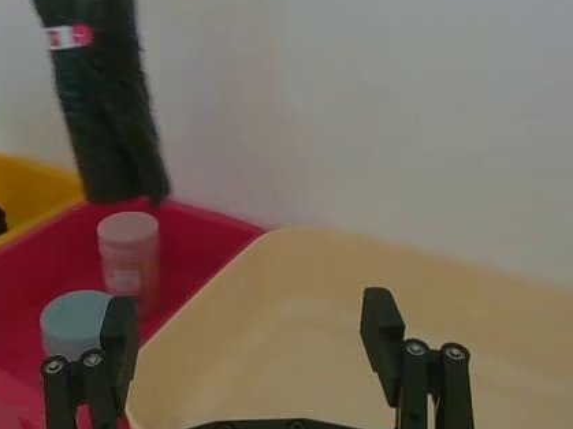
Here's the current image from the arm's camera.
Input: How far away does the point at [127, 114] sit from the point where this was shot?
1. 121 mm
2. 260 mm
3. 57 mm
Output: 2.
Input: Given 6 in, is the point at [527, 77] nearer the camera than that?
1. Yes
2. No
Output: 2.
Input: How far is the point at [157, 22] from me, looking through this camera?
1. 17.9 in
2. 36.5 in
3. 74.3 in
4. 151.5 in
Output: 1.
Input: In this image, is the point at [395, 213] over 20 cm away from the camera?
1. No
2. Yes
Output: 2.
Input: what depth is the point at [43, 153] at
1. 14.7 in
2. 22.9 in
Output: 2.
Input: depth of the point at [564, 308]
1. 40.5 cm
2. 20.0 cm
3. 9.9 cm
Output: 1.
